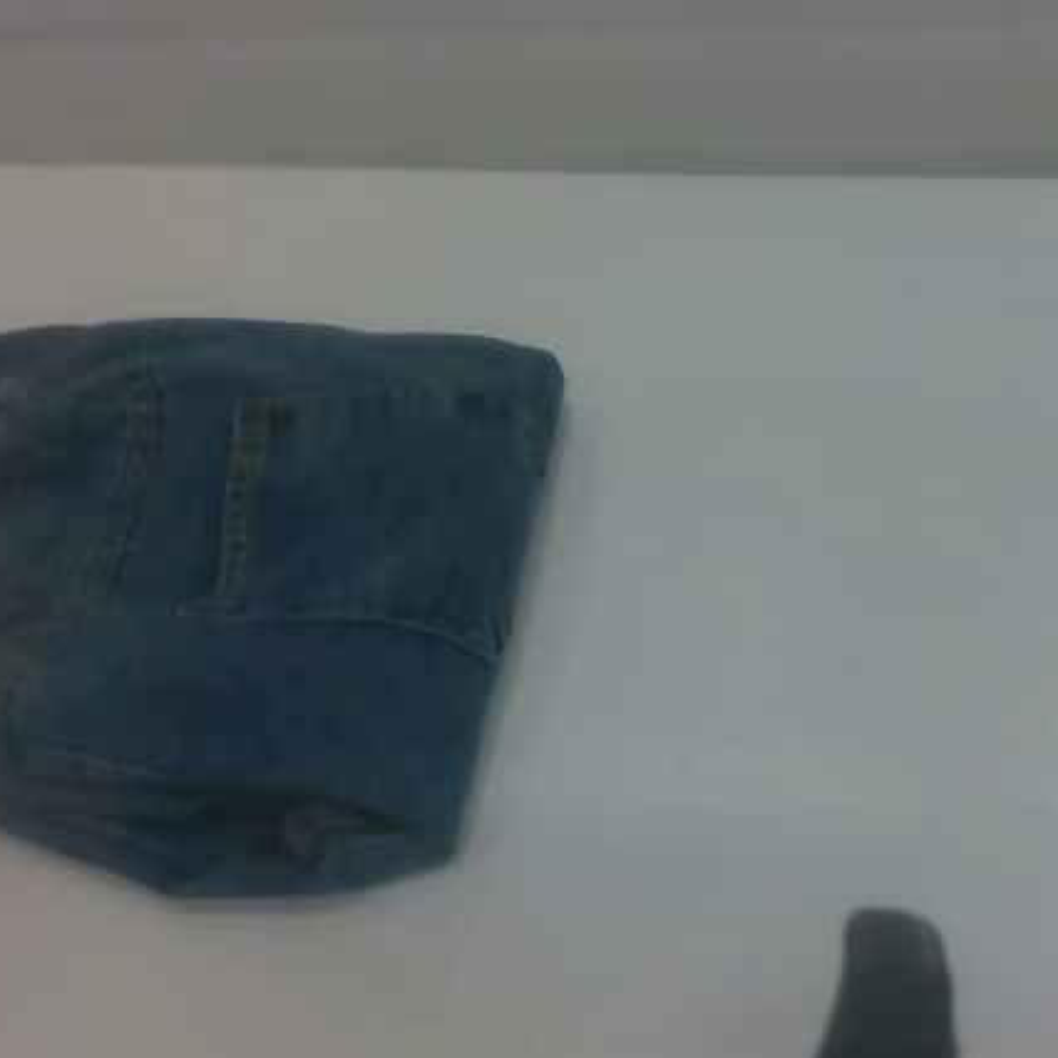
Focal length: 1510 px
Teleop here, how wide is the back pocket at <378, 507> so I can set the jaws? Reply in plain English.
To fit around the back pocket at <378, 507>, the fingers should spread 10.5 centimeters.
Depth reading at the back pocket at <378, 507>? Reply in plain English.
The estimated depth of the back pocket at <378, 507> from the camera is 53.4 centimeters.
